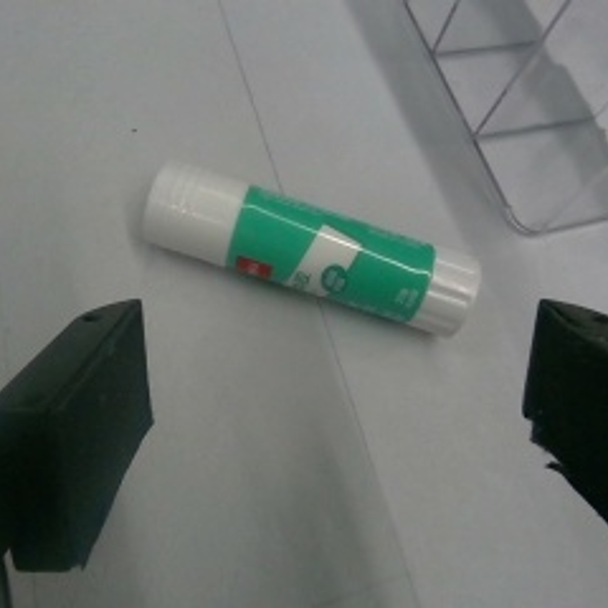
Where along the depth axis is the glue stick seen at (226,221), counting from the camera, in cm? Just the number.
15.3
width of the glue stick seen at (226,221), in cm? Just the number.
2.3
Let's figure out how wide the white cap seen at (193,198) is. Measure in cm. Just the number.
2.6
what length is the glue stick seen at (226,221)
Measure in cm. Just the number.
9.4
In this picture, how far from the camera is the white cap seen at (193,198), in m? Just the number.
0.153
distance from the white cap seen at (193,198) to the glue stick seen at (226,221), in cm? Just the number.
1.1
